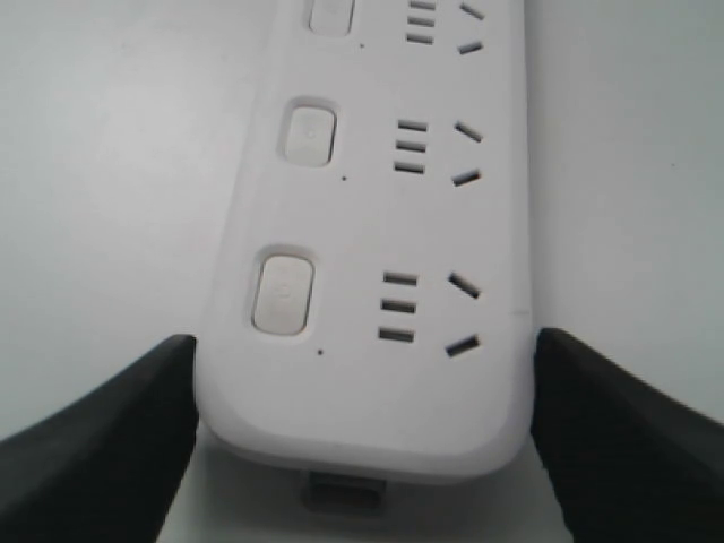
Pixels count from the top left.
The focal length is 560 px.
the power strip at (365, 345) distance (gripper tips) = 0.5 inches.
